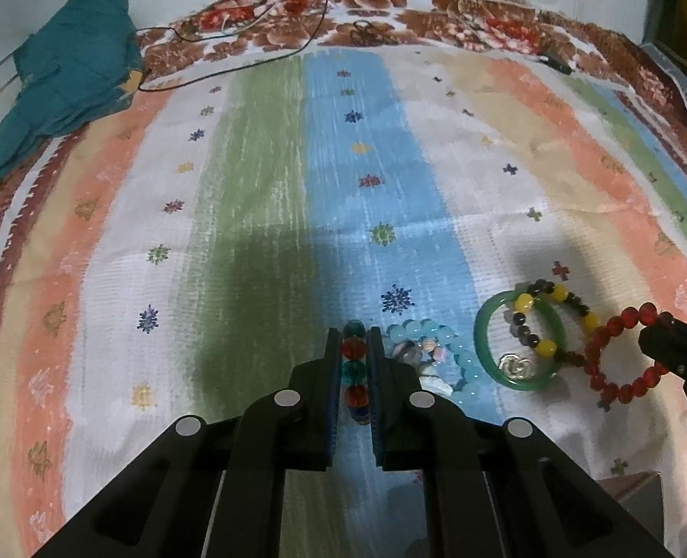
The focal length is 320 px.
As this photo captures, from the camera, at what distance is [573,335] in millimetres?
190

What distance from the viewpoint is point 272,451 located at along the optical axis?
0.189 ft

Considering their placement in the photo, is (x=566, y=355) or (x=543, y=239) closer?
(x=566, y=355)

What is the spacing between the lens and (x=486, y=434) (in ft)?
0.210

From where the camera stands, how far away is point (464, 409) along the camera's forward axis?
0.577 ft

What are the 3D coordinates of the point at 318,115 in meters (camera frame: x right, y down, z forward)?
(-0.030, -0.188, 0.330)

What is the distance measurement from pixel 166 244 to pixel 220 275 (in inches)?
2.60

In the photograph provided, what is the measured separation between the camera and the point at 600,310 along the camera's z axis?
0.197m

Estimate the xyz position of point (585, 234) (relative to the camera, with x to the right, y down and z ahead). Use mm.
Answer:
(227, -38, 232)

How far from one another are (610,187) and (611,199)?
2.5 cm

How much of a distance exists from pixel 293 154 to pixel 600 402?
1.140 feet

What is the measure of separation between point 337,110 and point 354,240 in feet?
0.628

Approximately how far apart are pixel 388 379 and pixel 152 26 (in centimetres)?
96.3

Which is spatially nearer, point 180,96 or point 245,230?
point 245,230

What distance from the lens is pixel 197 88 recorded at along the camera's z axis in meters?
0.390

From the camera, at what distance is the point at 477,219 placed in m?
0.245

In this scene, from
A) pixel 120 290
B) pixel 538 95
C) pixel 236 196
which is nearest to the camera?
pixel 120 290

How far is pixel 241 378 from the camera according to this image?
0.188m

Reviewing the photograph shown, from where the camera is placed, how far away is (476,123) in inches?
12.56

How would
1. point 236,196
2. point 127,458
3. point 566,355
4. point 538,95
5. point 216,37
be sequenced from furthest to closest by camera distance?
point 216,37 > point 538,95 > point 236,196 > point 566,355 > point 127,458

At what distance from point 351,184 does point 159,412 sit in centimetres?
23.8

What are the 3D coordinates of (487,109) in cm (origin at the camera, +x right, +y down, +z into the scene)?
(18.7, -21.9, 34.0)

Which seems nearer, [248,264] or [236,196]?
[248,264]
